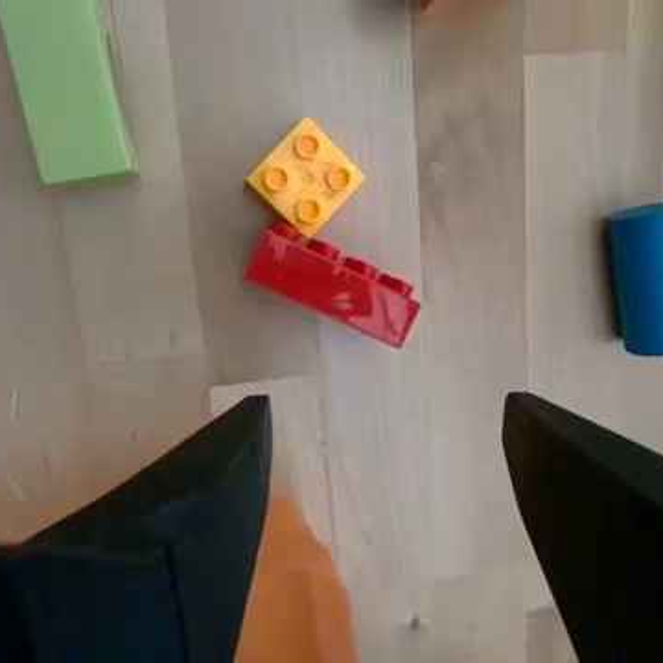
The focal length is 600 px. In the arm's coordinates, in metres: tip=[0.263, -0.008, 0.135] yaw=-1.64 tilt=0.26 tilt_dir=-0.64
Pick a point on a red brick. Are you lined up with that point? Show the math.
Red brick: at (332, 288)
Where the gripper would land: (307, 329)
Error right in the image: about 0.006 m
Error up in the image: about 0.019 m
Image right, in the arm's axes = (cos(yaw), sin(yaw)) = (cos(-1.64), sin(-1.64)) = (-0.069, -0.998)
Image up, in the arm's axes = (-sin(yaw), cos(yaw)) = (0.998, -0.069)
Move = error right * image right + error up * image up = 0.006 * (-0.069, -0.998) + 0.019 * (0.998, -0.069) = (0.019, -0.007) m
New position = tip + move = (0.263, -0.008) + (0.019, -0.007) = (0.282, -0.015) m
Length of the move = sqrt(0.019^2 + (-0.007)^2) = 0.02025 m
Lined up (within 0.02 m)? 0.02025 >= 0.02, so no
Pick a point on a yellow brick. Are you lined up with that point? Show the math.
Yellow brick: at (304, 175)
Where the gripper would land: (307, 329)
Error right in the image: about -0.003 m
Error up in the image: about 0.060 m
Image right, in the arm's axes = (cos(yaw), sin(yaw)) = (cos(-1.64), sin(-1.64)) = (-0.069, -0.998)
Image up, in the arm's axes = (-sin(yaw), cos(yaw)) = (0.998, -0.069)
Move = error right * image right + error up * image up = -0.003 * (-0.069, -0.998) + 0.060 * (0.998, -0.069) = (0.060, -0.001) m
New position = tip + move = (0.263, -0.008) + (0.060, -0.001) = (0.323, -0.009) m
Length of the move = sqrt(0.060^2 + (-0.001)^2) = 0.060 m
Lined up (within 0.02 m)? 0.060 >= 0.02, so no
